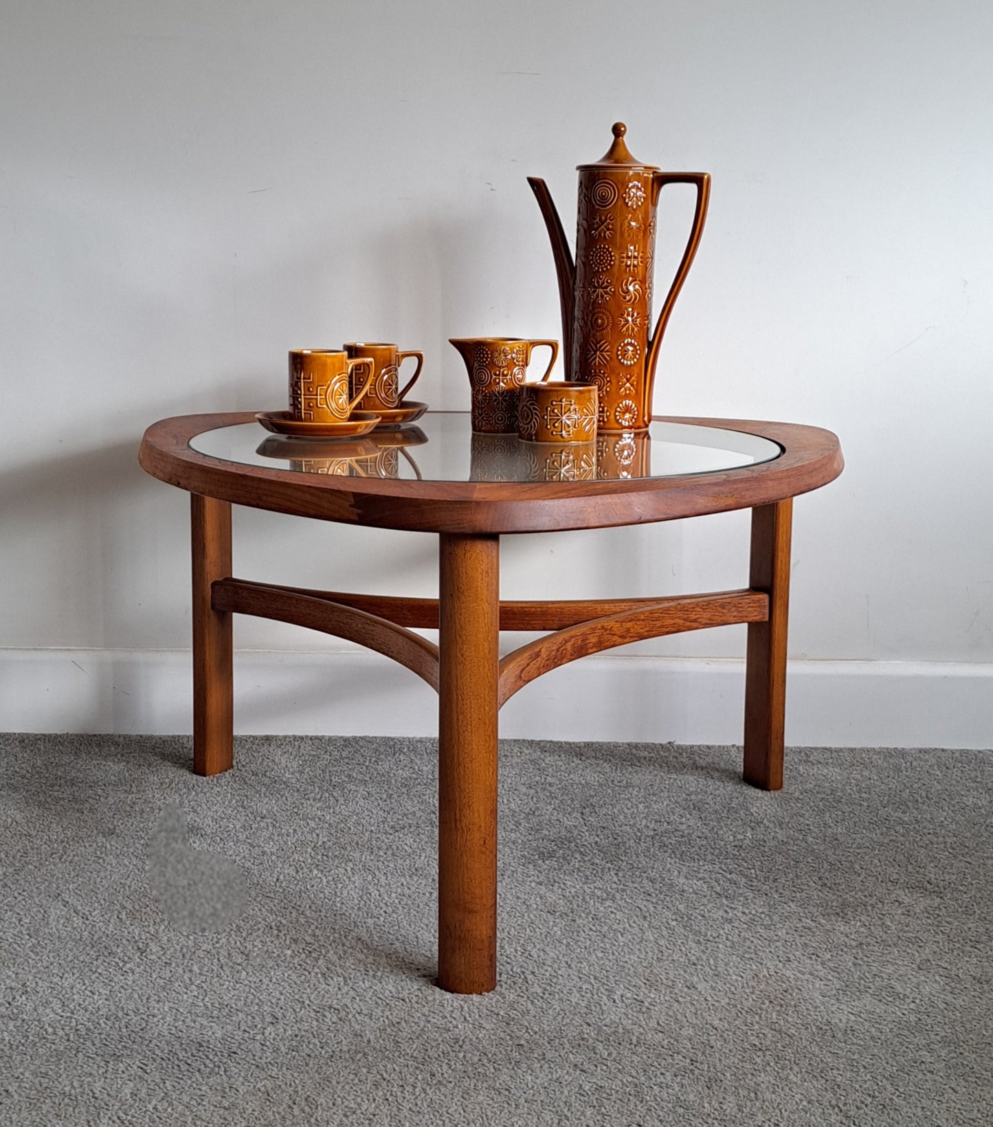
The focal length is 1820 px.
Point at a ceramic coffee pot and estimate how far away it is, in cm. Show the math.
Pixel: (616, 280)
Endpoints: (611, 429), (622, 121)
Apparent size = √((622 - 611)² + (429 - 121)²) = 308 px
Real size ≈ 33.3 cm
Distance from the camera = focal length × real size / apparent size = 1820 × 33.3 / 308 = 196.8 cm
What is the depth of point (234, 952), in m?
1.797
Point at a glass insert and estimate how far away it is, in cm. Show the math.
Pixel: (491, 452)
Endpoints: (190, 443), (780, 452)
Apparent size = √((780 - 190)² + (452 - 443)²) = 590 px
Real size ≈ 59.8 cm
Distance from the camera = focal length × real size / apparent size = 1820 × 59.8 / 590 = 184.5 cm
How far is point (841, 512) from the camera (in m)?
2.336
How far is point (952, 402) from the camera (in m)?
2.298
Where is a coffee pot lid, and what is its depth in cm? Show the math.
Pixel: (616, 152)
Endpoints: (579, 170), (627, 148)
Apparent size = √((627 - 579)² + (170 - 148)²) = 53 px
Real size ≈ 5.7 cm
Distance from the camera = focal length × real size / apparent size = 1820 × 5.7 / 53 = 195.7 cm
